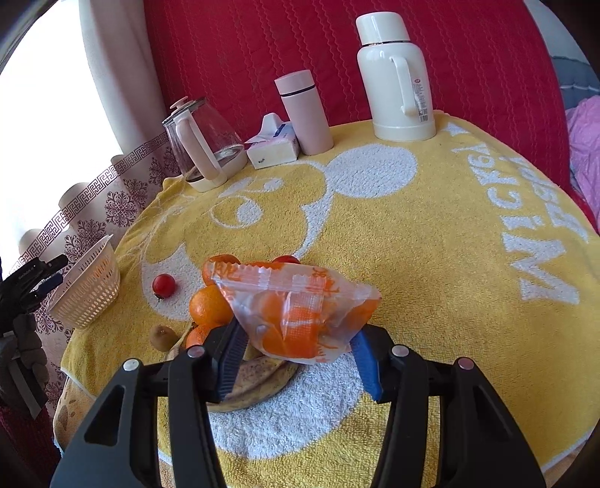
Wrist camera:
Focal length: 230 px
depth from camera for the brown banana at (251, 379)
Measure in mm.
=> Roughly 125 mm from the viewpoint.
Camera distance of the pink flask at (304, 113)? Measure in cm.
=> Its depth is about 35.0 cm.
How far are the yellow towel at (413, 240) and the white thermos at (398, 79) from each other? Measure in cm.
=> Roughly 27.3 cm in a straight line.
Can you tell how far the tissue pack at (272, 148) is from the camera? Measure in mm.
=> Somewhere near 398 mm.
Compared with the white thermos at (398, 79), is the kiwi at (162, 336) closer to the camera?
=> yes
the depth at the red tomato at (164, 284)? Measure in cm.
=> It's 23.6 cm away.
